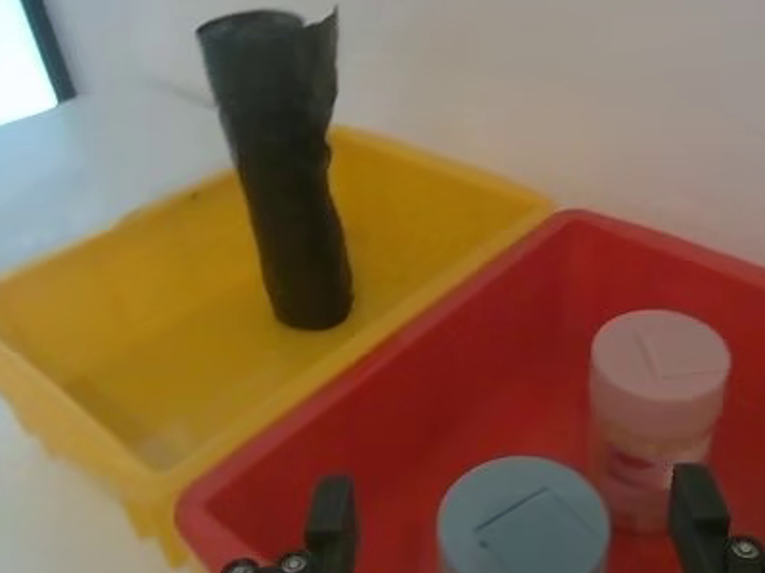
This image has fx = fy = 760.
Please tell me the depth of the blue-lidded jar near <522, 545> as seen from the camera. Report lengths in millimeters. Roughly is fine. 217
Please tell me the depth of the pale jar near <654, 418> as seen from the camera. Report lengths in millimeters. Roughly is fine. 269
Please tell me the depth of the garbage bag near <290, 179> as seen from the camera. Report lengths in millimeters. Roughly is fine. 356
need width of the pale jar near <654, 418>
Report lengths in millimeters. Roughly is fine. 46
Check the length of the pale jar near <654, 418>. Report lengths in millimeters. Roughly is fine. 91
